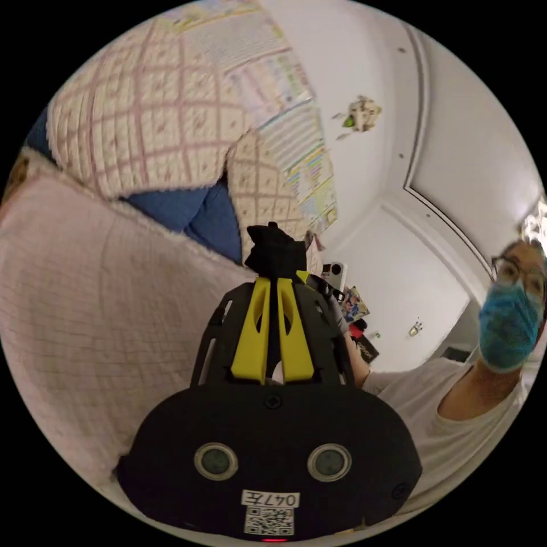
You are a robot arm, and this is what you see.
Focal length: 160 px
Query: The spot at pixel (191,300) or the spot at pixel (412,321), which one's closer?
Result: The spot at pixel (191,300)
Query: How far does the camera sit from the spot at pixel (161,336)? Use feet.
Result: 1.0 ft
Query: The spot at pixel (410,229) — depth? Use feet.
Result: 10.4 ft
Query: For this image, is the spot at pixel (158,184) less than 0.75 ft away from the camera? (yes/no)
Result: No
Query: how far between the spot at pixel (191,300) and the spot at pixel (410,229)
Use feet.
Result: 15.9 ft
Query: I want to know how far the spot at pixel (401,329) is from the spot at pixel (412,321). Use feet.
Result: 1.0 ft
Query: From this vantage point, how far off is the spot at pixel (391,325)? Use feet.
Result: 9.4 ft
Query: Tell me the distance from the camera to the spot at pixel (401,329). Use feet.
Result: 9.0 ft
